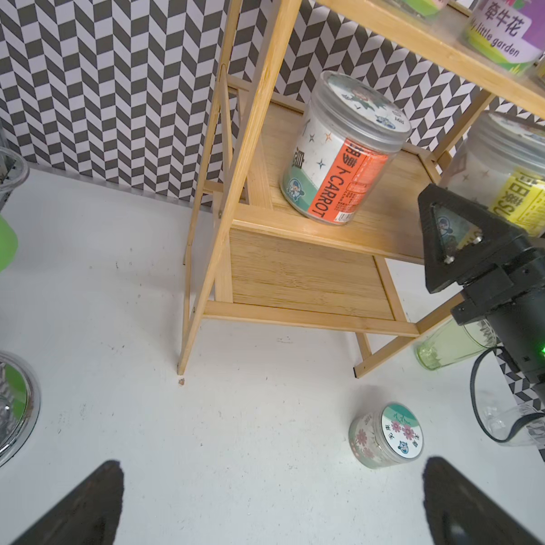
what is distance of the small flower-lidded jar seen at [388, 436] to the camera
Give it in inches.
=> It's 17.7 in away.
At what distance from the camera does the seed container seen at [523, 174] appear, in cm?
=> Roughly 22.8 cm from the viewpoint.
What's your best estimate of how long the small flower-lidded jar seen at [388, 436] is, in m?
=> Maybe 0.113 m.
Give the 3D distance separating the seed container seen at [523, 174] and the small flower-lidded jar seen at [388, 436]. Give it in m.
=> I get 0.358 m.
